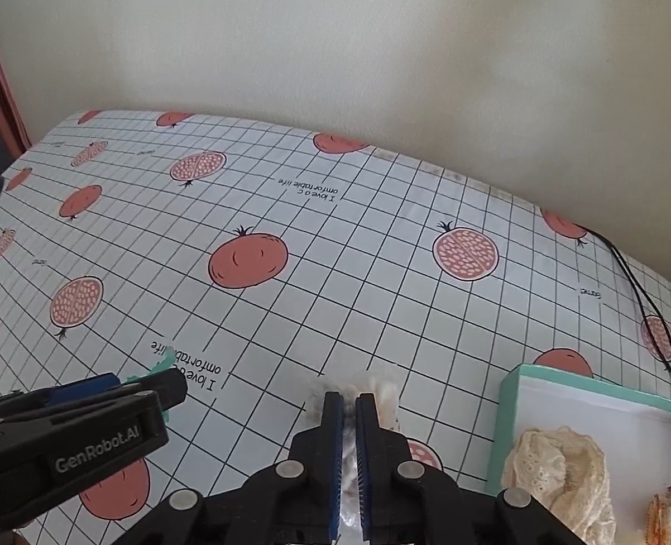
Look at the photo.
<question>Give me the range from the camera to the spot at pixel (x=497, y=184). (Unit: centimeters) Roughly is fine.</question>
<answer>About 42 cm</answer>
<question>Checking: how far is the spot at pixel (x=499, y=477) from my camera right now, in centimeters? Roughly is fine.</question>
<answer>About 17 cm</answer>
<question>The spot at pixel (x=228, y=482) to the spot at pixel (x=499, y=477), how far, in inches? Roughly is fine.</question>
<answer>About 7 in</answer>
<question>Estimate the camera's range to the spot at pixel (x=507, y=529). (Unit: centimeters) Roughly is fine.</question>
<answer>About 5 cm</answer>
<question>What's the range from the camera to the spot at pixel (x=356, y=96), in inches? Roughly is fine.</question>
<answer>About 17 in</answer>
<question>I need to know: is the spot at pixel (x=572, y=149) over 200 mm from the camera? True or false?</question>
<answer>True</answer>
